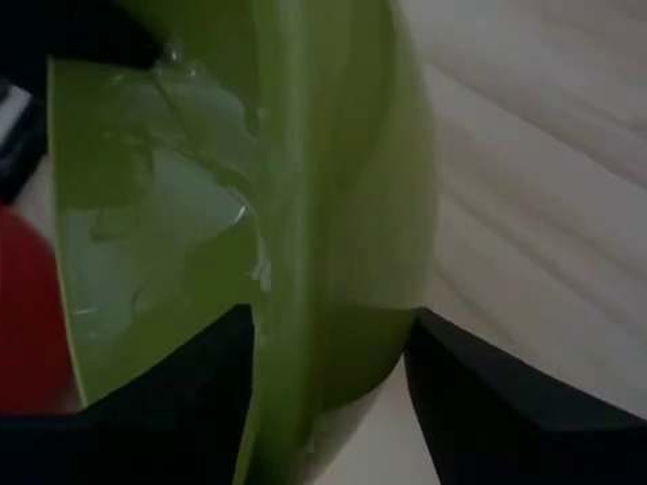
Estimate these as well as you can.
Which one is more distant from the lens: the point at 543,214 or the point at 457,399?
Answer: point at 543,214
Which one is farther, camera-wise: the point at 159,384 or the point at 510,88?
Answer: point at 510,88
How far away does the point at 58,364 sit from the point where this was shot? Report lengths in millimeters.
Answer: 338
By what amount is the point at 479,59 deeper than the point at 644,297? Report lengths in millimeters.
Answer: 70
What's the straight distance from the point at 644,297 over to the point at 479,59? Report lengths in millimeters.
Answer: 165
